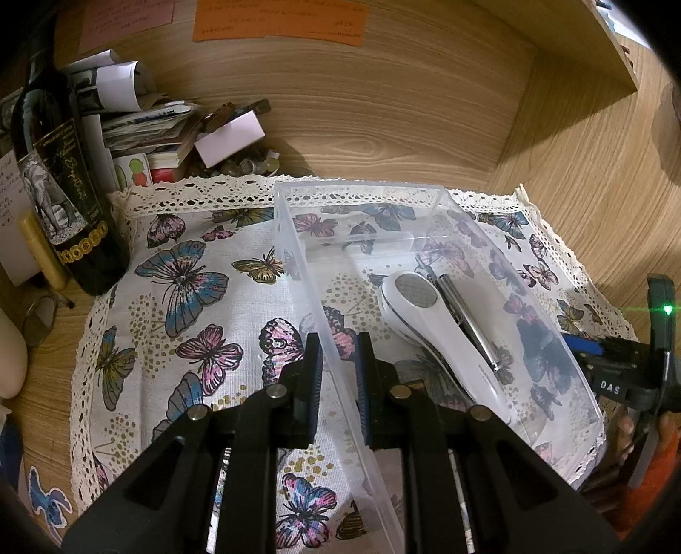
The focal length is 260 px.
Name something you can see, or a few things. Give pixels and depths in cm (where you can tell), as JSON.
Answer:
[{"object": "dark bottle", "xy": [55, 183]}, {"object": "wooden desk", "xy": [383, 127], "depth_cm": 32.4}, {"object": "butterfly cloth", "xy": [191, 272], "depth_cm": 19.6}, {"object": "clear plastic bin", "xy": [297, 238]}]

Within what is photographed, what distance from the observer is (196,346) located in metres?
0.158

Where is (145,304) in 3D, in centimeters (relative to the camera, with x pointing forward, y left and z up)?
(16.8, 15.7, -2.3)

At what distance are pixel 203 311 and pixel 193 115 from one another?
20.6cm

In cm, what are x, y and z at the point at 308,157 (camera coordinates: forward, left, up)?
(33.3, 4.4, 16.2)

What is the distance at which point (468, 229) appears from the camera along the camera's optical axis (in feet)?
0.676

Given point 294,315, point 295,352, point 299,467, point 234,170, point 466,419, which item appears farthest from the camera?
point 234,170

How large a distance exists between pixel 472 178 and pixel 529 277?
233 mm

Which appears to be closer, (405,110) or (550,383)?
(550,383)

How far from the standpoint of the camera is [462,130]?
34.4 centimetres

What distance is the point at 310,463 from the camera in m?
0.124

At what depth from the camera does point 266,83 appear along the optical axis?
0.241m

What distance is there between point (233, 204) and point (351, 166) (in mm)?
195

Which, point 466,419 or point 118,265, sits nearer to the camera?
point 466,419

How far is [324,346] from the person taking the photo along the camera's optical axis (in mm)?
109

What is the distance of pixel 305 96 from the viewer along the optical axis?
268mm

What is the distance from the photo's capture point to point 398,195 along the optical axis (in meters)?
0.216

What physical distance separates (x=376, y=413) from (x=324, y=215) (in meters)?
0.171
